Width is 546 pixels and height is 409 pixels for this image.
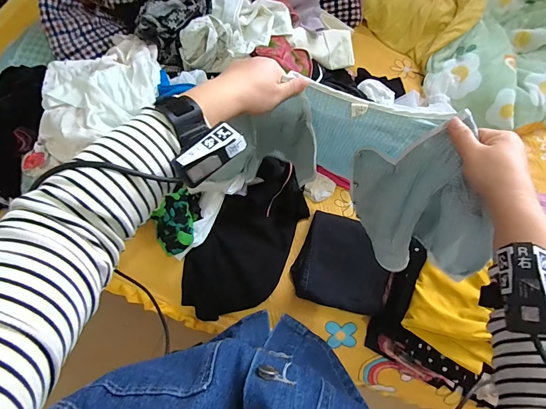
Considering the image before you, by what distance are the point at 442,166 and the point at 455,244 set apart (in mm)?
117

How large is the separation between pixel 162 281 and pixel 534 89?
4.158 feet

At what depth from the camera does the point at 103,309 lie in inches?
35.88

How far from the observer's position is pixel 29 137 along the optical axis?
865mm

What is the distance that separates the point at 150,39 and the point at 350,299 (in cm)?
93.0

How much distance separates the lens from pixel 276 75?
403 millimetres

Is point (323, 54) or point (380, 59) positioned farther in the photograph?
point (380, 59)

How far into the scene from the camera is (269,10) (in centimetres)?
97.6

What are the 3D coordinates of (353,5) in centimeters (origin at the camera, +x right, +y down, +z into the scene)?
(26.7, -65.9, 107.4)

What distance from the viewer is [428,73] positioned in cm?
109.8

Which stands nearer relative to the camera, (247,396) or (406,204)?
(247,396)

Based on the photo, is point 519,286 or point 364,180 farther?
point 364,180

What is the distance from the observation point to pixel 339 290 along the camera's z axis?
0.898m

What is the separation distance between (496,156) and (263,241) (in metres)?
0.684

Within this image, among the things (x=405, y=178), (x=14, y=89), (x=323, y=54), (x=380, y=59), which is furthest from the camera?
(x=380, y=59)

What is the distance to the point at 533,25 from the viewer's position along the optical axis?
1.147 meters

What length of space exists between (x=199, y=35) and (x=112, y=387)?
879mm

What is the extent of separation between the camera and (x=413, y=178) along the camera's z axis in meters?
0.457

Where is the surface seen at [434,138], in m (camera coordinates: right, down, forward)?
(0.203, -0.082, 0.405)

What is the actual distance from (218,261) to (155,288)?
0.624ft

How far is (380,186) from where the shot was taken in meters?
0.536

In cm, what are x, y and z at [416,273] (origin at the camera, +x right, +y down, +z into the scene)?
(33.3, 16.1, 74.9)

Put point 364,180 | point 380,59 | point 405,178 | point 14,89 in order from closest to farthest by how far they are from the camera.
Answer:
point 405,178, point 364,180, point 14,89, point 380,59
